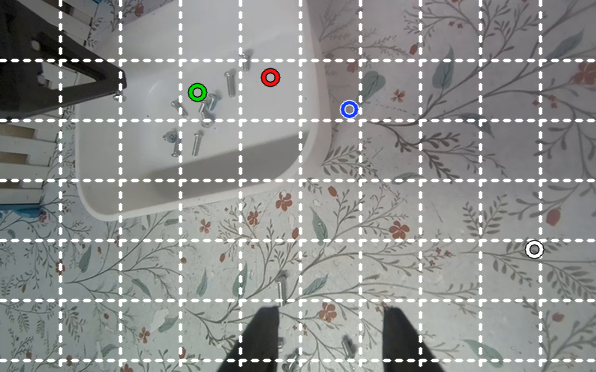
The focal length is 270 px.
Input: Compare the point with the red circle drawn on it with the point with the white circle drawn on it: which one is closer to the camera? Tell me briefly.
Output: Looks like the point with the white circle drawn on it.
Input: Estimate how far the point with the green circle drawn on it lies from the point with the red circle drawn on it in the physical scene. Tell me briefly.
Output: Around 3.5in, point to point.
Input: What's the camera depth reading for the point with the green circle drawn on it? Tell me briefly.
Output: Around 11.9in.
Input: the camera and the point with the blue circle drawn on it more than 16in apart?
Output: no
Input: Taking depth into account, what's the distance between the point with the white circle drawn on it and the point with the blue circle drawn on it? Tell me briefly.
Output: approx 6.6in
